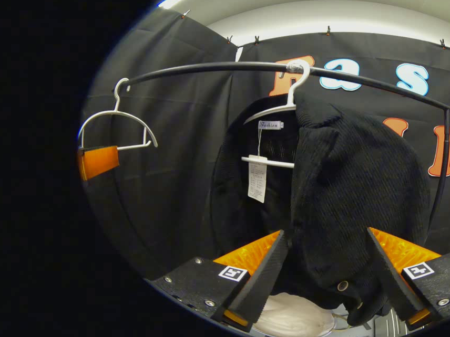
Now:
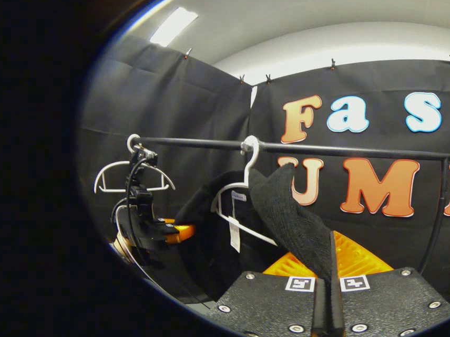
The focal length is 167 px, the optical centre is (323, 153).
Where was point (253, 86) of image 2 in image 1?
[238, 47]
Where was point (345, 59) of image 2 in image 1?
[340, 28]
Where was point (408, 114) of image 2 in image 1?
[399, 80]
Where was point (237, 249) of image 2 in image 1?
[259, 198]
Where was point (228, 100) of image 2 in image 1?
[213, 58]
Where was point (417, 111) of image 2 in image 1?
[407, 79]
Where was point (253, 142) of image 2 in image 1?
[304, 64]
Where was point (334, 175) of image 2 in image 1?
hidden
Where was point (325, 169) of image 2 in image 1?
hidden
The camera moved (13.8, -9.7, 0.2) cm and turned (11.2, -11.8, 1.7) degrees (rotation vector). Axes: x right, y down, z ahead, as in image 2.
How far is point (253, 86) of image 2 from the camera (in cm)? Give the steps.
In image 1: (238, 47)
Lens distortion: too large to triangulate
Estimated depth ≈ 137.4 cm
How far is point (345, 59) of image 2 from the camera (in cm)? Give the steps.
In image 1: (340, 28)
Lens distortion: too large to triangulate
Estimated depth ≈ 104.2 cm
